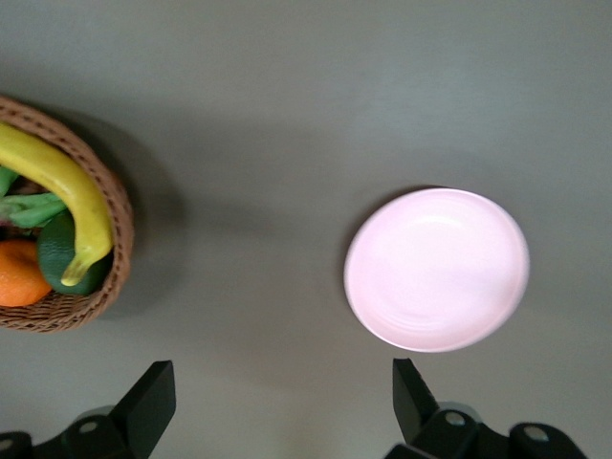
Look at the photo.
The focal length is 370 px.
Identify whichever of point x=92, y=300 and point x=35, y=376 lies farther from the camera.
Point x=35, y=376, I'd say.

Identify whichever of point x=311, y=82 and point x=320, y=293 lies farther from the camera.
Point x=320, y=293, I'd say.

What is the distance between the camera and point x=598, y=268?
That's 42.9 cm.

